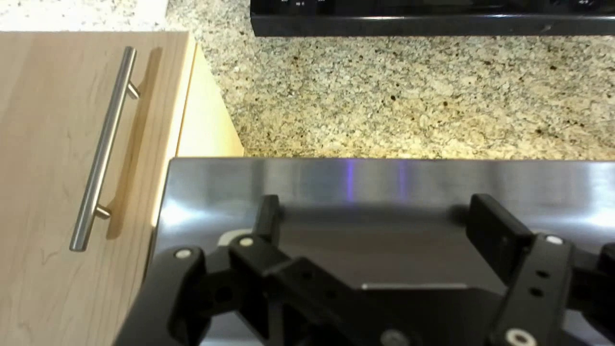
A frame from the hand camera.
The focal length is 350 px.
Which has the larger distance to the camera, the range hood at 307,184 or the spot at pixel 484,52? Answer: the spot at pixel 484,52
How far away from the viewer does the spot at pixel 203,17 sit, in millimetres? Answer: 807 mm
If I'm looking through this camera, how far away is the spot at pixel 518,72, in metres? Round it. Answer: 0.73 m
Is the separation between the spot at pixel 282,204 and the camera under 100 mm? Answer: no
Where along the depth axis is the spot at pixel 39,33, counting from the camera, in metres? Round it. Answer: 0.41 m
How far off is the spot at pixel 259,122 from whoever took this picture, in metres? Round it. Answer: 0.71 m
